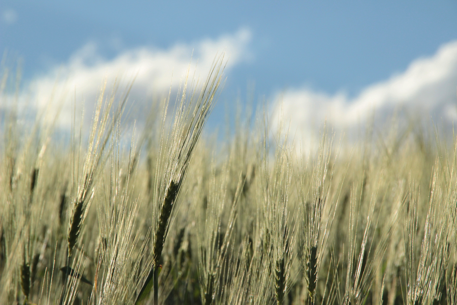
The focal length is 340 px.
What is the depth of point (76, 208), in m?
0.339
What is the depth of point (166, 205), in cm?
29.9
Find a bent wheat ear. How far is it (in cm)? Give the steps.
Location: (164, 220)
Edges: (154, 263), (173, 181)
Apparent size = √((173 - 154)² + (263 - 181)²) = 84 px
Physical size ≈ 7.5 cm
Distance = focal length × physical size / apparent size = 340 × 7.5 / 84 = 30.4 cm
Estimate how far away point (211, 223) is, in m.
0.381
